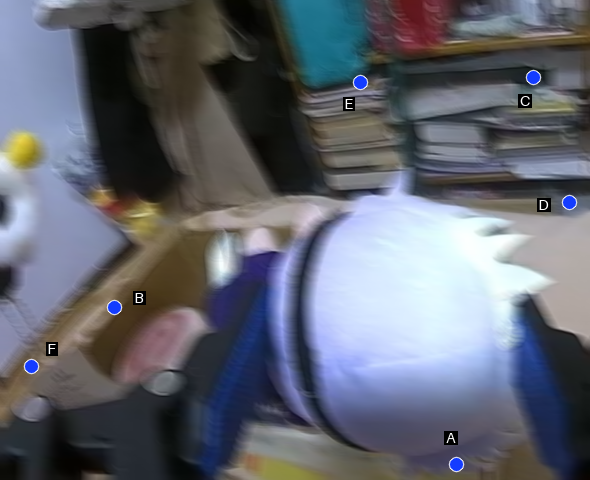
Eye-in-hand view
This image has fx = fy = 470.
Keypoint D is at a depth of ninety-eight centimetres.
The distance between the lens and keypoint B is thirty-one centimetres.
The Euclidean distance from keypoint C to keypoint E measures forty centimetres.
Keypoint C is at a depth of ninety-one centimetres.
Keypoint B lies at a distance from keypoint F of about thirty-six centimetres.
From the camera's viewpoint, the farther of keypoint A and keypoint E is keypoint E.
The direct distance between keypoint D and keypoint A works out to one hundred seven centimetres.
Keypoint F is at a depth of fifty-five centimetres.
